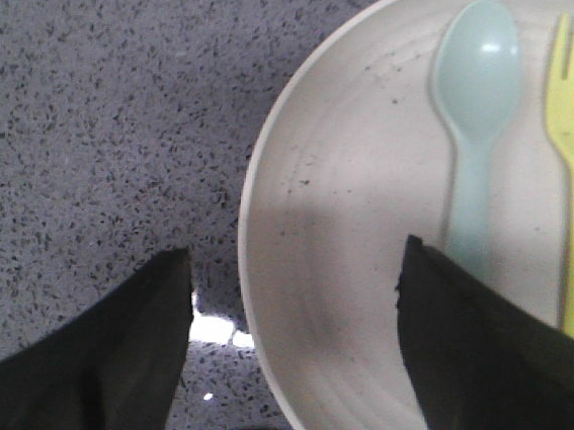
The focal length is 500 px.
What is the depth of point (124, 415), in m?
0.08
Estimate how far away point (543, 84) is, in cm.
19.7
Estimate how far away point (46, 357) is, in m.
0.07
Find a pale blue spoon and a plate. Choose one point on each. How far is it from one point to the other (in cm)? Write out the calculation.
Pale blue spoon: at (476, 75), depth ≈ 19.0 cm
Plate: at (349, 171), depth ≈ 19.6 cm
Offset in the image plane ≈ 6.0 cm
Depth offset = 19.6 − 19.0 = 0.6 cm
Total distance = √(offset in the image plane² + depth offset²) = √(6.0² + 0.6²) = 6.0 cm
